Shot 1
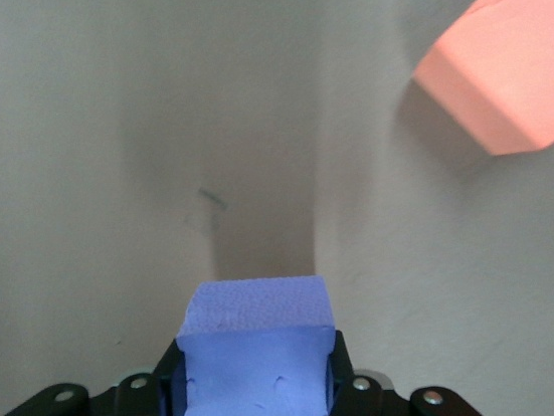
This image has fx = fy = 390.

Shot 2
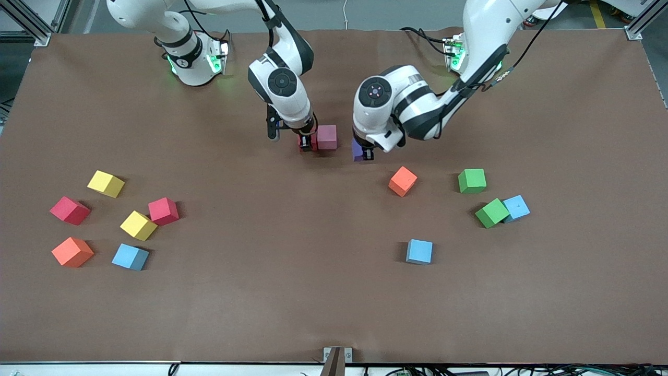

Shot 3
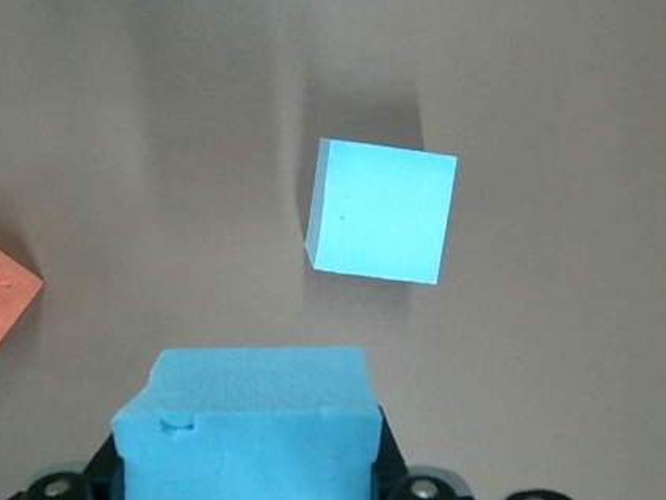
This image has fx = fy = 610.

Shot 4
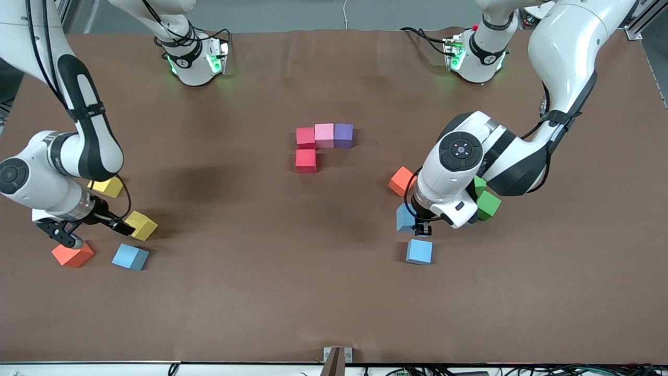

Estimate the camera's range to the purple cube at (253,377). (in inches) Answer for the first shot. 5.3 inches
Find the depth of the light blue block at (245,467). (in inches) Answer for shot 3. 5.1 inches
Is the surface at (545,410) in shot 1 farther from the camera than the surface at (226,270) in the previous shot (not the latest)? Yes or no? No
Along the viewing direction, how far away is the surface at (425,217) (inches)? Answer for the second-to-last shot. 11.3 inches
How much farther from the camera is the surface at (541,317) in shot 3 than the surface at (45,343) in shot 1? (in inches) 3.8 inches
